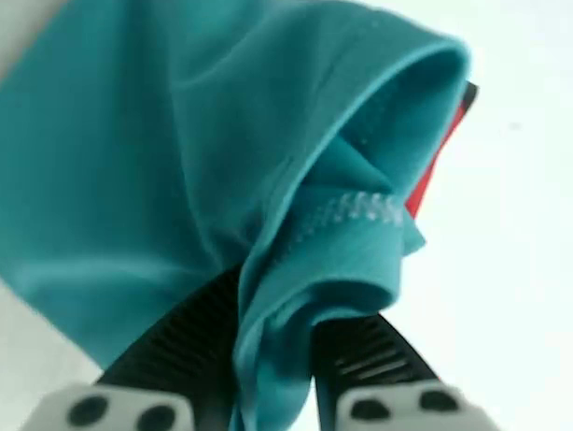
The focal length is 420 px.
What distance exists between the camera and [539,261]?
28.6 centimetres

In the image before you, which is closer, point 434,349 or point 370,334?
point 370,334

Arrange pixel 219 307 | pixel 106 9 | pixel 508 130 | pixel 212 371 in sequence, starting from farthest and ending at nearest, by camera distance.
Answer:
1. pixel 508 130
2. pixel 106 9
3. pixel 219 307
4. pixel 212 371

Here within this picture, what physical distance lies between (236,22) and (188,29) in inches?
0.81

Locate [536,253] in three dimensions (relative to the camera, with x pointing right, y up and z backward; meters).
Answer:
(0.171, -0.026, -0.284)

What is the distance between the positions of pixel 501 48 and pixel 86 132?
0.780ft

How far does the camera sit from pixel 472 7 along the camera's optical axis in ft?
0.801

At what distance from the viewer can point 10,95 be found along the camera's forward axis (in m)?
0.179

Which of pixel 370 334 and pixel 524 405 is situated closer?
pixel 370 334

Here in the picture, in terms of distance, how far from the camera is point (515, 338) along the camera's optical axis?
0.291m

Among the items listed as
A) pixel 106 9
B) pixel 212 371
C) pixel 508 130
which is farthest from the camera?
pixel 508 130

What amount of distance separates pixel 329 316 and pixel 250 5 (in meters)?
0.138

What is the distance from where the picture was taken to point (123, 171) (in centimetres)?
19.2

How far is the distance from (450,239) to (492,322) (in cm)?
6.9

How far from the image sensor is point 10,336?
0.697 feet

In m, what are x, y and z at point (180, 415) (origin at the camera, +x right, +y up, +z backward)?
(-0.018, -0.033, -0.071)

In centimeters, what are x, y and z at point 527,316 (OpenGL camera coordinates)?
(16.9, -7.1, -29.1)

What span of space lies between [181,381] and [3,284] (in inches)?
6.63

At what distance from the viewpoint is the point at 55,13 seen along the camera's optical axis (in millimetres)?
195

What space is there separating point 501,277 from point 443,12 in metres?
0.172

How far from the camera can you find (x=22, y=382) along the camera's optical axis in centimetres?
21.7

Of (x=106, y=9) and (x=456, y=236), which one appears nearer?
(x=106, y=9)

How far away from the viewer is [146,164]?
0.192 m
